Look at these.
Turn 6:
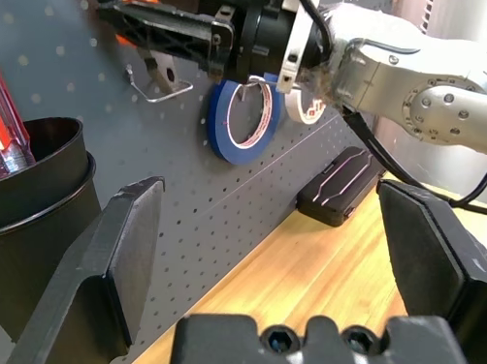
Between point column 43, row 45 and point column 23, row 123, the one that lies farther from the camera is point column 43, row 45.
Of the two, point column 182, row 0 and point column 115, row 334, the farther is point column 182, row 0.
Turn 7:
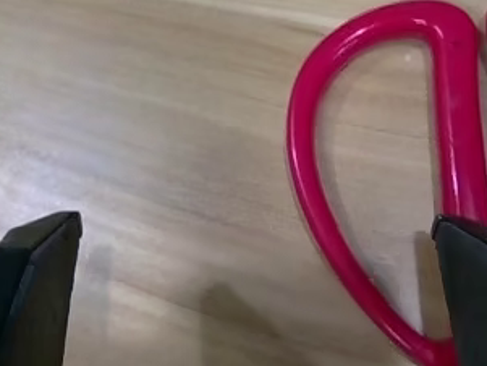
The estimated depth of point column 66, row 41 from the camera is 0.171 metres.
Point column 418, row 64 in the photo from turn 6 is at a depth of 0.213 metres.
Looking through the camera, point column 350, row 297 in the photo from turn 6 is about 0.478 metres away.
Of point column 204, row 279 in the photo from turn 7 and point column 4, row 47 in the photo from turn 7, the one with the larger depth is point column 4, row 47 in the photo from turn 7.
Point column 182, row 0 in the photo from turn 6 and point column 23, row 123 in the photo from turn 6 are 0.140 metres apart.
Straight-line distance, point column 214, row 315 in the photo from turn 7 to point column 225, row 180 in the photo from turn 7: 0.031 metres.
